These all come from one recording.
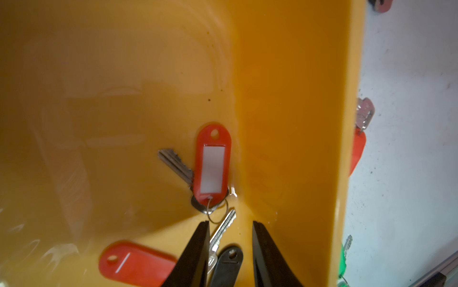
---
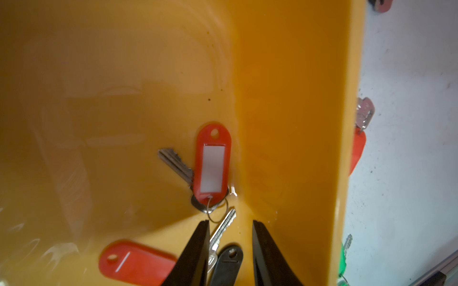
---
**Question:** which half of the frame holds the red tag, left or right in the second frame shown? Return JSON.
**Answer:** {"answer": "left"}

